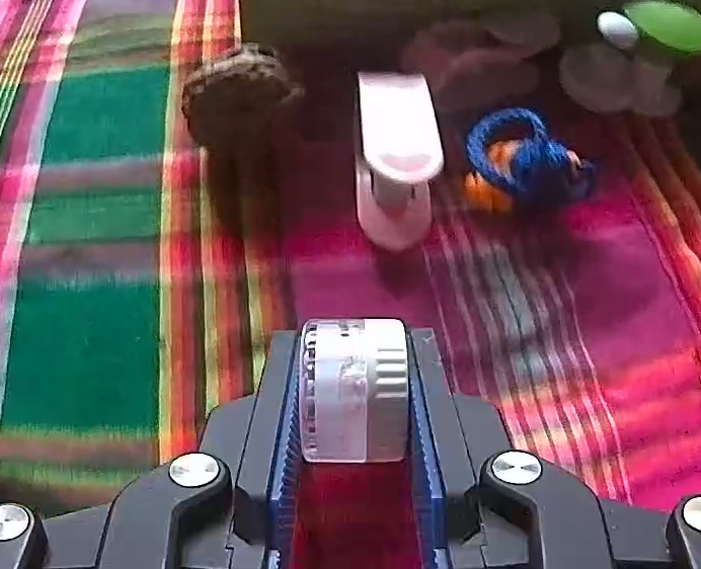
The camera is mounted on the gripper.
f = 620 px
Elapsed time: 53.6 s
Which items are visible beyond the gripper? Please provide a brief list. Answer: Brown rough object, white stapler-like object, blue and orange bundle, green object, white rounded object, patterned cloth
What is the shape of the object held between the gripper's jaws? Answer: The held object is shaped like a short cylinder.
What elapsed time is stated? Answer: 53.6 s
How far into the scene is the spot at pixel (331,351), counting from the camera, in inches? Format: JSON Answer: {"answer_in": 4.4}
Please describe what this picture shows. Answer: A dark gripper holds a small white and clear container above a colourful striped cloth on which several assorted objects rest.
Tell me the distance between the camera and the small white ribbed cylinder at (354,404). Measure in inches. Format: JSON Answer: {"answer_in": 4.2}
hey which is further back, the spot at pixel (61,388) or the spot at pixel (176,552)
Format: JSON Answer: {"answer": "spot at pixel (61,388)"}
